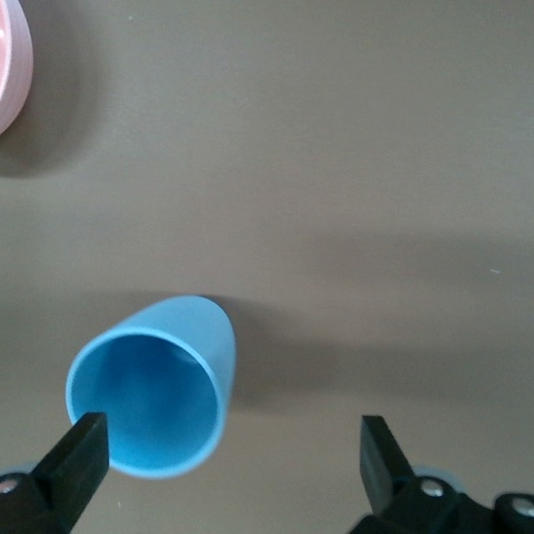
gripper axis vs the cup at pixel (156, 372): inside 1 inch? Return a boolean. False
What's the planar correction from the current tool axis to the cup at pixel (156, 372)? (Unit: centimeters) Left: 6.2 centimeters, then down: 2.4 centimeters.
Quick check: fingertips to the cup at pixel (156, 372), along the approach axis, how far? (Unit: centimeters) 12.2 centimeters.
